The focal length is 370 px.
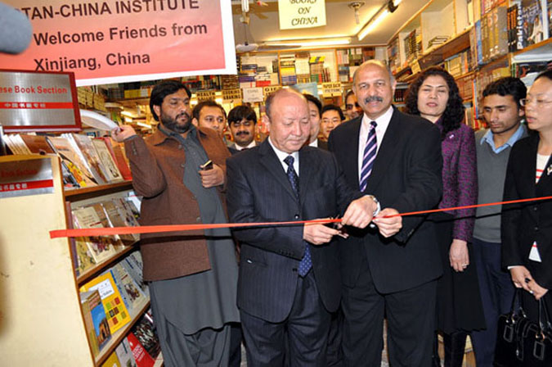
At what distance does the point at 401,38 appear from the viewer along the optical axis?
6.66 m

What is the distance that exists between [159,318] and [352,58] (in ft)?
27.3

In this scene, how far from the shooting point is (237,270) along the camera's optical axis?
2379 millimetres

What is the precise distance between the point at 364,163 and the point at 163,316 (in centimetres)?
153

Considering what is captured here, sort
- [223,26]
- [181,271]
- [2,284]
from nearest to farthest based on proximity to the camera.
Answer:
[2,284] < [223,26] < [181,271]

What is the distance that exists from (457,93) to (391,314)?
1456 mm

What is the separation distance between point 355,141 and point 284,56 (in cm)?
700

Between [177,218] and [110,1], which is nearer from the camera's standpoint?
[110,1]

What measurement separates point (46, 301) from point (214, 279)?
97 cm

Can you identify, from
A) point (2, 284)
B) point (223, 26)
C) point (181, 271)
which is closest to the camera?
point (2, 284)

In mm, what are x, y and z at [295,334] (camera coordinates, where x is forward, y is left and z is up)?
(1906, -102, -783)

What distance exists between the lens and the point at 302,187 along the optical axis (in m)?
1.86

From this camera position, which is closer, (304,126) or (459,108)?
(304,126)

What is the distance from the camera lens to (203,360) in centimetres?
239

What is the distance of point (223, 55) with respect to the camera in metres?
1.78

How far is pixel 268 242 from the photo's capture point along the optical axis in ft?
5.77

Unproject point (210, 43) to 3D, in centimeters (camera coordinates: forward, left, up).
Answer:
(178, 32, 68)

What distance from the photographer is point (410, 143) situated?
195cm

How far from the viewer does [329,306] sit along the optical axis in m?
1.86

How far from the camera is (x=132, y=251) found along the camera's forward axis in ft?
9.42

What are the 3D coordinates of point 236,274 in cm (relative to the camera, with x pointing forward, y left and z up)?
(237, 25, -59)

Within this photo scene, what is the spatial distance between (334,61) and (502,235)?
25.0 feet

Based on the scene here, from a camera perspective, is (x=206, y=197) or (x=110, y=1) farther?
(x=206, y=197)
